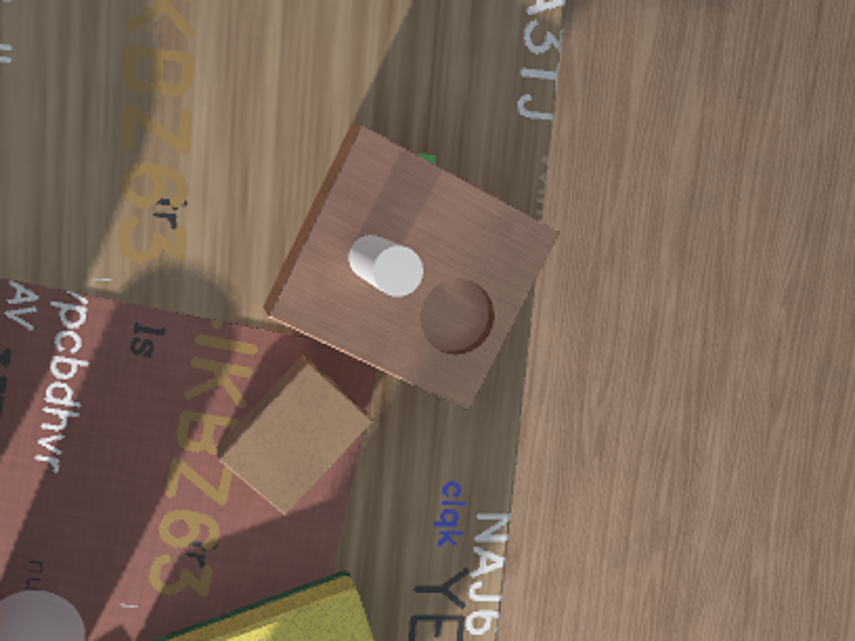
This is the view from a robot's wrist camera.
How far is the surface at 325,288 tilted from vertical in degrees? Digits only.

90

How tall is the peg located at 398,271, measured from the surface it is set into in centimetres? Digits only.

6.2

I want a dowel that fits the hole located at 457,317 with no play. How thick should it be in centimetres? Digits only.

3.4

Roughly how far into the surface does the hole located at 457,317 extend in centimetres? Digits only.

0.9

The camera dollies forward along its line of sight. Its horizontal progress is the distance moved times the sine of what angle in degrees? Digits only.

15

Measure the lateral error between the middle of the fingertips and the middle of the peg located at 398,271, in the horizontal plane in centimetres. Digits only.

5.2

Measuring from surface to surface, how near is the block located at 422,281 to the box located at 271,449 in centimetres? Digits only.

1.2

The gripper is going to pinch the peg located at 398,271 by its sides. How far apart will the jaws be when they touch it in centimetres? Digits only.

1.9

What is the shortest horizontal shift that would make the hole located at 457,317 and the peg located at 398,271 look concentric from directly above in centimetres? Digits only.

4.8

